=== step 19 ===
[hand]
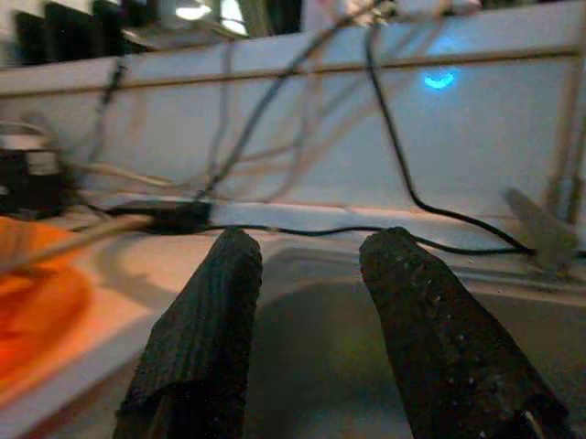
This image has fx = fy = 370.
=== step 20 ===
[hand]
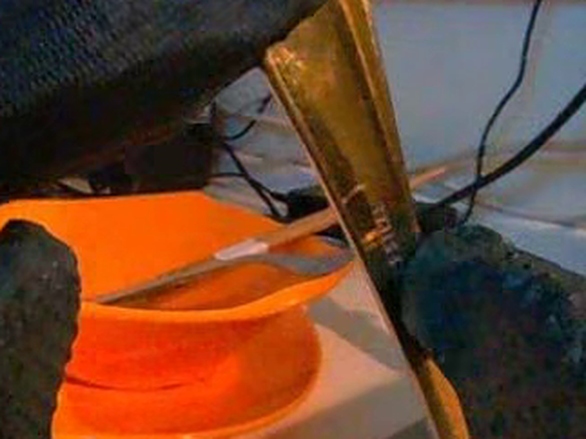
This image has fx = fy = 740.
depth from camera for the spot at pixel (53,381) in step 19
around 8.1 in
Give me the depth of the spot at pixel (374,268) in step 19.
around 3.9 in
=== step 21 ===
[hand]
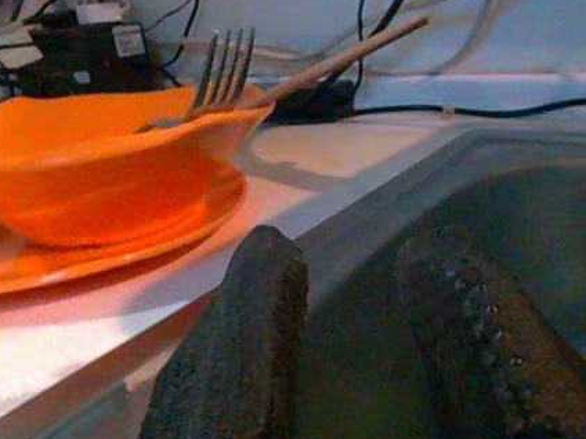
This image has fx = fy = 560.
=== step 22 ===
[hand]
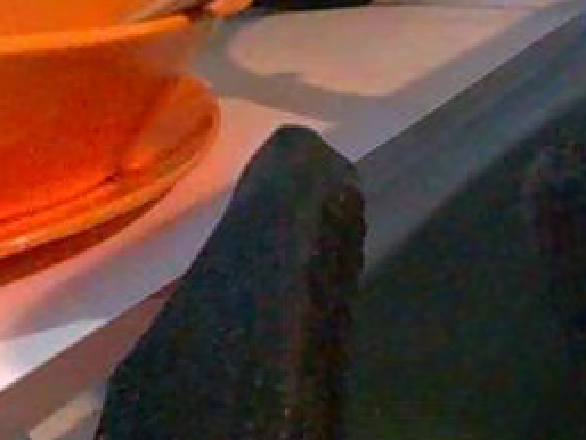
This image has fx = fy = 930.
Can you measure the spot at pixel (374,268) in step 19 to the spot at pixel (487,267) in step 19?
around 12.2 in
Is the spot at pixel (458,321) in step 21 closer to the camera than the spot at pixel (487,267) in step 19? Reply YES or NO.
YES
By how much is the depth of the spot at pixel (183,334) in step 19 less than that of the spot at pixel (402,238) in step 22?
8.1 in
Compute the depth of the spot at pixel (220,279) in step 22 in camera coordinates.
around 2.9 in
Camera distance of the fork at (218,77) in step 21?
around 11.6 in
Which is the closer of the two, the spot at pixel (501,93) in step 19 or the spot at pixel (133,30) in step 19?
the spot at pixel (501,93) in step 19
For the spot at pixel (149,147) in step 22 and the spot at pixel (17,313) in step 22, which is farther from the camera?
the spot at pixel (149,147) in step 22
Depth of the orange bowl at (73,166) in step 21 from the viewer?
around 8.7 in
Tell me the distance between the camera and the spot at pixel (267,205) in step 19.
around 19.3 in
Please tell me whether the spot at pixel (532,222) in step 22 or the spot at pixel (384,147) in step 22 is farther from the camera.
the spot at pixel (384,147) in step 22
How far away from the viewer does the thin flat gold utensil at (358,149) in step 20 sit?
around 4.3 in
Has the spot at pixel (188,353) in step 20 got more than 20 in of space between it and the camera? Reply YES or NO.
NO
